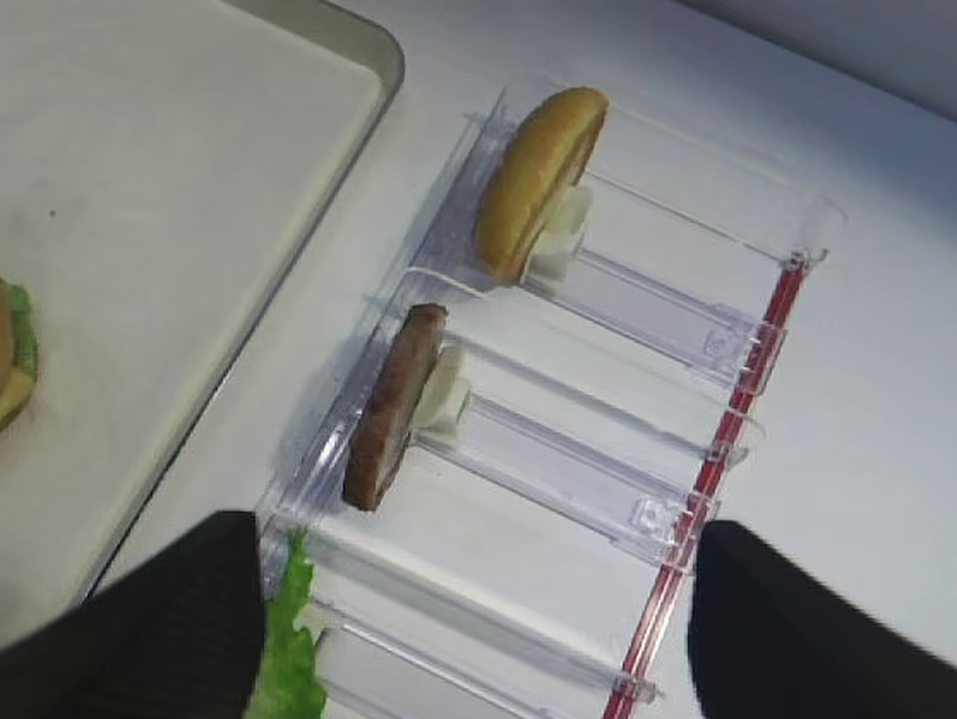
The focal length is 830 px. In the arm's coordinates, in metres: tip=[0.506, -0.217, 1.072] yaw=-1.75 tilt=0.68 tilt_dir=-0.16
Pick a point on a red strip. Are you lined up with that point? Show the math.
Red strip: at (760, 361)
Where the gripper would land, going straight down: (488, 617)
Offset right in the image: about 0.137 m
Offset up in the image: about 0.125 m
Image right, in the arm's axes = (cos(yaw), sin(yaw)) = (cos(-1.75), sin(-1.75)) = (-0.178, -0.984)
Image up, in the arm's axes = (-sin(yaw), cos(yaw)) = (0.984, -0.178)
Move = offset right * image right + offset up * image up = 0.137 * (-0.178, -0.984) + 0.125 * (0.984, -0.178) = (0.099, -0.157) m
Goal = tip + move = (0.506, -0.217) + (0.099, -0.157) = (0.605, -0.374) m
Distance to move = sqrt(0.099^2 + (-0.157)^2) = 0.186 m
Lined up (within 0.02 m)? 0.186 >= 0.02, so no
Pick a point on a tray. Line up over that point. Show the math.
Tray: at (150, 189)
Where the gripper would land, going straight down: (488, 617)
Offset right in the image: about -0.173 m
Offset up in the image: about 0.208 m
Image right, in the arm's axes = (cos(yaw), sin(yaw)) = (cos(-1.75), sin(-1.75)) = (-0.178, -0.984)
Image up, in the arm's axes = (-sin(yaw), cos(yaw)) = (0.984, -0.178)
Move = offset right * image right + offset up * image up = -0.173 * (-0.178, -0.984) + 0.208 * (0.984, -0.178) = (0.235, 0.133) m
Goal = tip + move = (0.506, -0.217) + (0.235, 0.133) = (0.741, -0.084) m
Distance to move = sqrt(0.235^2 + 0.133^2) = 0.270 m
Lined up before the move (within 0.02 m)? 0.270 >= 0.02, so no
